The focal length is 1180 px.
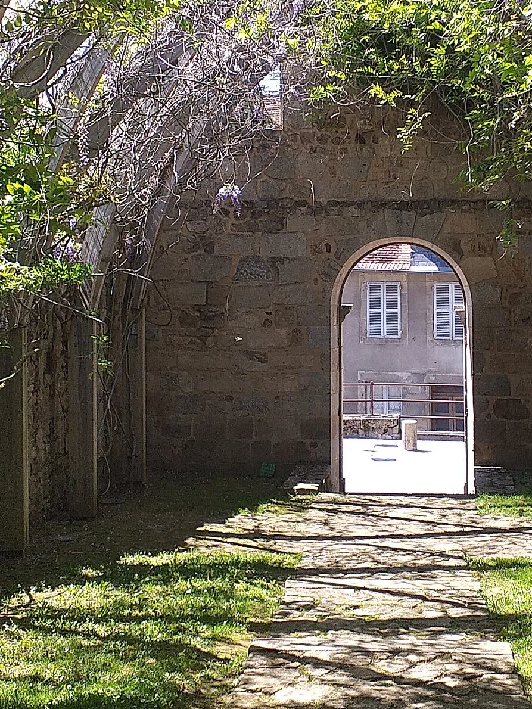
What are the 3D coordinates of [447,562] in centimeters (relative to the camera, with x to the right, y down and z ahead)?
(120, 136, 789)

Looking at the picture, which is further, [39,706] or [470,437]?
[470,437]

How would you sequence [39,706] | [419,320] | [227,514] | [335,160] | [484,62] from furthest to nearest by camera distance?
[419,320] → [335,160] → [227,514] → [484,62] → [39,706]

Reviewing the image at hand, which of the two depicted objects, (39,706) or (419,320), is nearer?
(39,706)

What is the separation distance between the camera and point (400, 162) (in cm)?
1166

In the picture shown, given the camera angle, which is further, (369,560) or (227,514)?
(227,514)

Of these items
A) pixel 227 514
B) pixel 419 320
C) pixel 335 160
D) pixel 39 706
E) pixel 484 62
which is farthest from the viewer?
pixel 419 320

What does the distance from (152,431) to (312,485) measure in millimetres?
2060

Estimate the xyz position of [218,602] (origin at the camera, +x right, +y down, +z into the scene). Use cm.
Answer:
(-24, 130, 648)

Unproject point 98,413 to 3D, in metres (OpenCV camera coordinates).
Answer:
(-1.40, 0.48, 10.21)

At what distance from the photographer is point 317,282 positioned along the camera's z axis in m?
11.8

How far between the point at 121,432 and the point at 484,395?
3532mm

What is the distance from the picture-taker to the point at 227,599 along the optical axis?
6570 millimetres

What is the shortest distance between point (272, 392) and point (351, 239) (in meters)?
1.73

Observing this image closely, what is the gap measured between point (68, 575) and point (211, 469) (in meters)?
4.92

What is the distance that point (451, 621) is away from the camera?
6171mm

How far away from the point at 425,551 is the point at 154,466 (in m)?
4.51

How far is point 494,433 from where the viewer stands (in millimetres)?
11751

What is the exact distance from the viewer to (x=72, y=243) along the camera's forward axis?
8721 mm

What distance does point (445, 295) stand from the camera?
86.8 ft

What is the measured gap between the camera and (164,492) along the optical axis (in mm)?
11048

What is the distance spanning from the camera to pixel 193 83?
8.47m

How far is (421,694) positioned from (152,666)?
1.15 m
